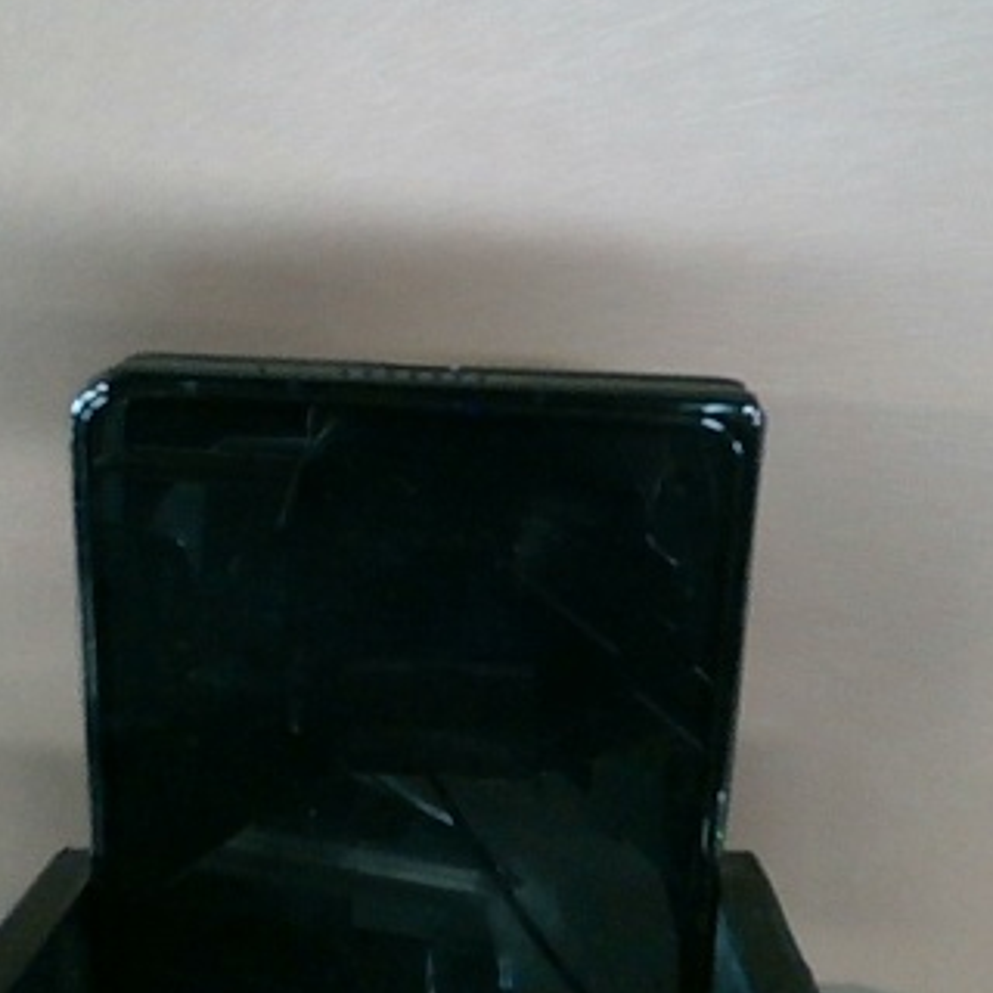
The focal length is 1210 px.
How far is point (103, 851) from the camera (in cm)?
13.2
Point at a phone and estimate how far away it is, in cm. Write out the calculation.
Position in the image: (414, 612)
Opposite edges: (91, 764), (727, 764)
Apparent size = 727 - 91 = 636 px
Real size ≈ 6.8 cm
Distance = focal length · real size / apparent size = 1210 · 6.8 / 636 = 12.9 cm
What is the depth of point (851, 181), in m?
0.164
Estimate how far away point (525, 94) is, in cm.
16.1
